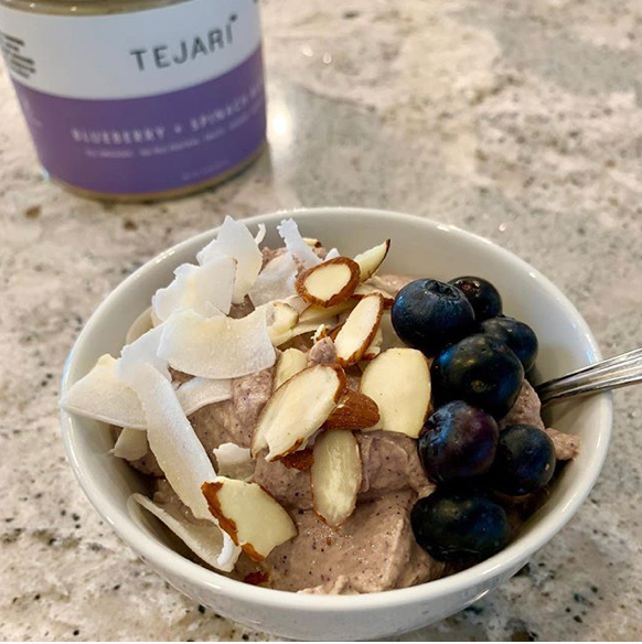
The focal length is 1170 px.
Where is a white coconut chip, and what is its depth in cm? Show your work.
Pixel: (171, 437)
Endpoints: (138, 362), (207, 518)
Apparent span = sqrt((207 - 138)^2 + (518 - 362)^2) = 171 px
True span: about 3.6 cm
Depth = focal length * true span / apparent span = 1170 * 3.6 / 171 = 24.6 cm
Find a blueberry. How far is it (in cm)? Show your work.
Pixel: (460, 526)
Endpoints: (410, 519), (510, 533)
Apparent span = sqrt((510 - 410)^2 + (533 - 519)^2) = 101 px
True span: about 1.9 cm
Depth = focal length * true span / apparent span = 1170 * 1.9 / 101 = 22.0 cm
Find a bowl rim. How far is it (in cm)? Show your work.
Pixel: (370, 599)
Endpoints: (70, 458), (603, 458)
Apparent span = 603 - 70 = 533 px
True span: about 10.0 cm
Depth = focal length * true span / apparent span = 1170 * 10.0 / 533 = 22.0 cm
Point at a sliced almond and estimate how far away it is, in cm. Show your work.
Pixel: (335, 475)
Endpoints: (333, 526), (336, 429)
Apparent span = sqrt((336 - 333)^2 + (526 - 429)^2) = 97 px
True span: about 1.9 cm
Depth = focal length * true span / apparent span = 1170 * 1.9 / 97 = 22.9 cm
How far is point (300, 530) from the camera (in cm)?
24.0
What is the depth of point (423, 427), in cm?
23.8
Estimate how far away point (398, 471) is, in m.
0.237
